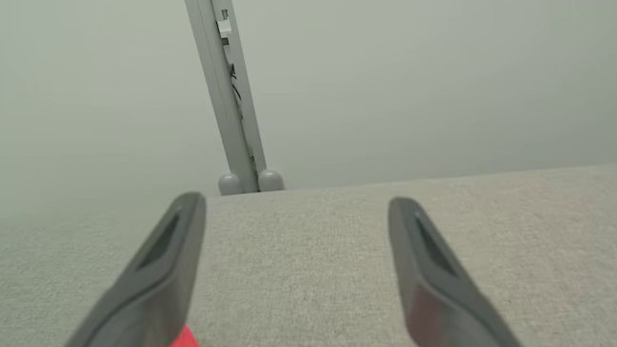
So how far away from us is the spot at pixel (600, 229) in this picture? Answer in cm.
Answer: 32.5 cm
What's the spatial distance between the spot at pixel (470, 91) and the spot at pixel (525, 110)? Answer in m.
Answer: 0.085 m
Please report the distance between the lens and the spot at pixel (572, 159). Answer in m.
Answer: 0.690 m
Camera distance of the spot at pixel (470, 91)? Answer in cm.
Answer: 66.5 cm
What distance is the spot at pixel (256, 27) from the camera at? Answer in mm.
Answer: 664 mm
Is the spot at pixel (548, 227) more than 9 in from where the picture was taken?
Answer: yes
